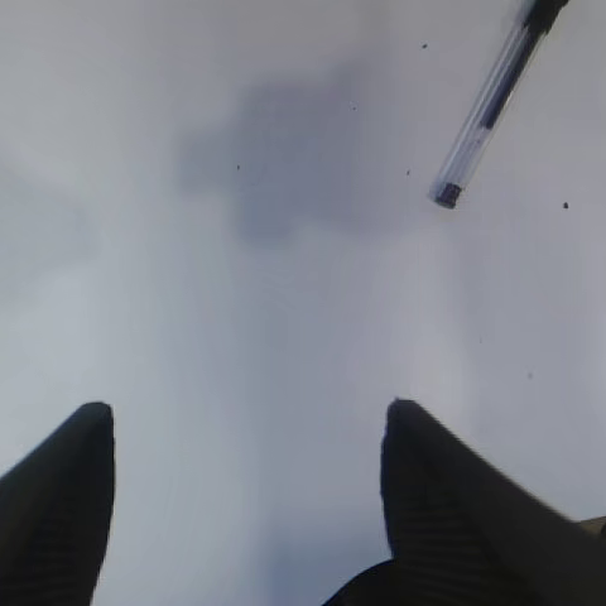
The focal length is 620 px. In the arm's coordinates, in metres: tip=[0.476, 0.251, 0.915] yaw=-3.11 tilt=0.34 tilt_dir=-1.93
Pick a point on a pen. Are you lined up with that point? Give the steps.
Pen: pixel (528, 34)
Spot straight below the gripper: (199, 340)
Error right in the image ≈ 0.138 m
Error up in the image ≈ 0.130 m
Image right, in the arm's axes = (cos(yaw), sin(yaw)) = (cos(-3.11), sin(-3.11)) = (-1.000, -0.032)
Image up, in the arm's axes = (-sin(yaw), cos(yaw)) = (0.032, -1.000)
Move = error right · image right + error up · image up = 0.138 · (-1.000, -0.032) + 0.130 · (0.032, -1.000) = (-0.134, -0.134) m
New position = tip + move = (0.476, 0.251) + (-0.134, -0.134) = (0.342, 0.117) m
Distance to move = √((-0.134)² + (-0.134)²) = 0.190 m
Lined up (within 0.02 m)? 0.190 ≥ 0.02, so no
